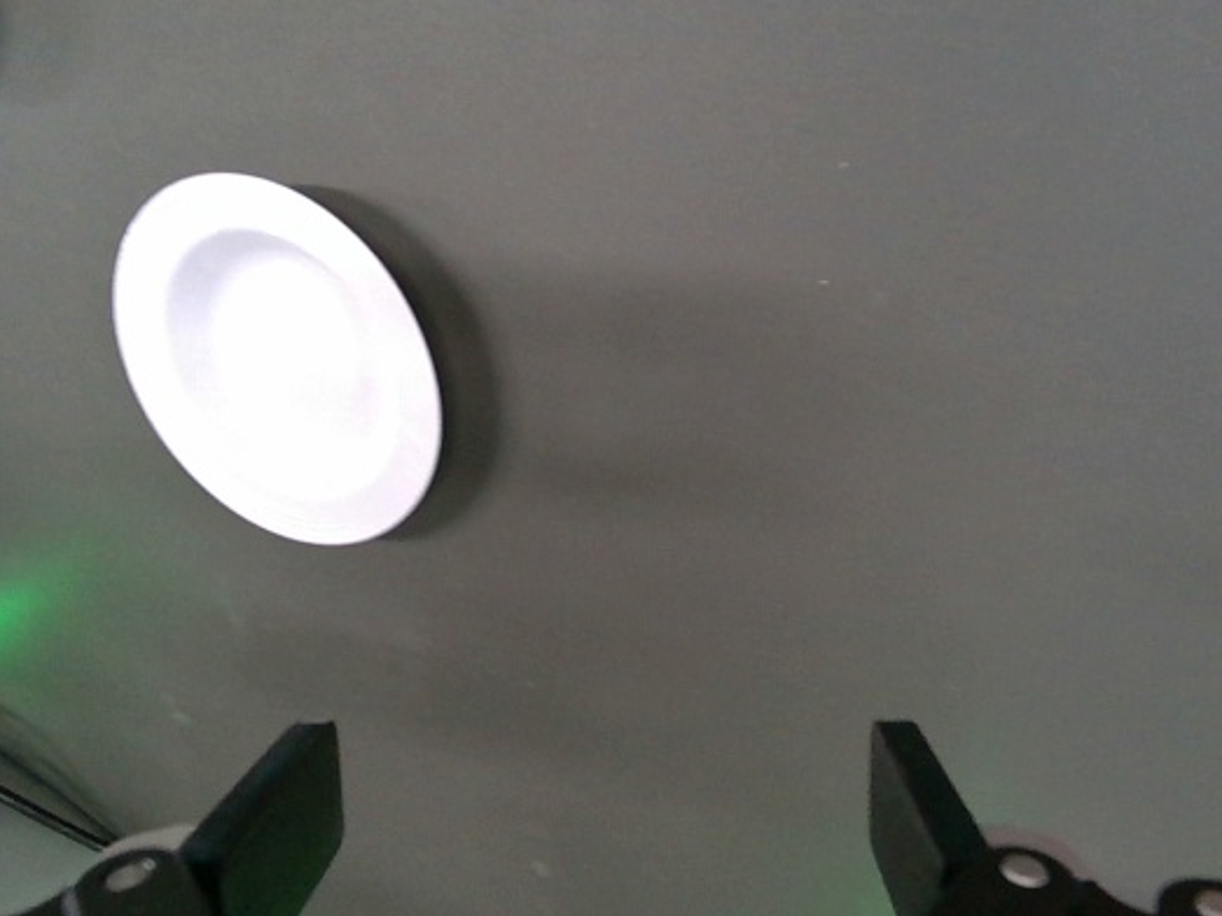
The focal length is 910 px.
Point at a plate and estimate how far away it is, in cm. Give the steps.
Position in the image: (279, 361)
Endpoints: (161, 193), (394, 526)
Apparent size = sqrt((394 - 161)^2 + (526 - 193)^2) = 406 px
Real size: about 22.0 cm
Depth = focal length * real size / apparent size = 910 * 22.0 / 406 = 49.3 cm
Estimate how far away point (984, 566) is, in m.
0.448
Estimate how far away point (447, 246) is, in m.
0.477
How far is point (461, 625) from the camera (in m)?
0.587
